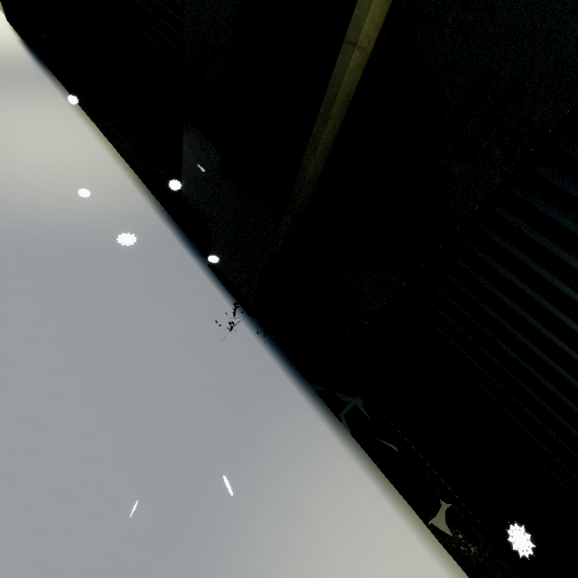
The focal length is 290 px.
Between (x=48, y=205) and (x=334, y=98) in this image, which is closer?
(x=334, y=98)

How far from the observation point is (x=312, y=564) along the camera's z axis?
2.29 metres

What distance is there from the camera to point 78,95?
18.4 feet

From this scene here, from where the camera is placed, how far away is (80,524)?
6.77 ft

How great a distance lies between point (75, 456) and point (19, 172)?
12.4ft

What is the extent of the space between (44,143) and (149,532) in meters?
5.26

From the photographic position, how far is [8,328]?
269 cm

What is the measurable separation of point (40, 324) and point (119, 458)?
1512mm

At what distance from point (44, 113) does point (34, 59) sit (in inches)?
84.4

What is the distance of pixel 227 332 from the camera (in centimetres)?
331

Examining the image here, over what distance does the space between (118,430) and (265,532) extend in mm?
1474

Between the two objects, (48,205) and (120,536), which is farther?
(48,205)

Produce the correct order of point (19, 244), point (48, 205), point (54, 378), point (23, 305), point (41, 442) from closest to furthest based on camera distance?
point (41, 442) < point (54, 378) < point (23, 305) < point (19, 244) < point (48, 205)

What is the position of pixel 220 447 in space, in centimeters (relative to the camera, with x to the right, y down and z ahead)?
(-61, 143, 260)

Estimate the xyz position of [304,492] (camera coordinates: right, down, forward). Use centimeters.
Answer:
(14, 181, 257)

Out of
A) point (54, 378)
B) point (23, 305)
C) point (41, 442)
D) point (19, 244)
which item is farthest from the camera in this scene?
point (19, 244)

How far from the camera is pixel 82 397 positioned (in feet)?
8.27

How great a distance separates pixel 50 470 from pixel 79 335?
44.7 inches

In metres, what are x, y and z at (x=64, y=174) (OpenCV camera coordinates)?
(-3.15, -1.60, 4.05)

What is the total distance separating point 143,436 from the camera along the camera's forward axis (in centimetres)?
249

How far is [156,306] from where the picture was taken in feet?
10.7

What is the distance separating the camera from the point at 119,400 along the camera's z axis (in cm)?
259

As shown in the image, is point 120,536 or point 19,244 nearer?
point 120,536
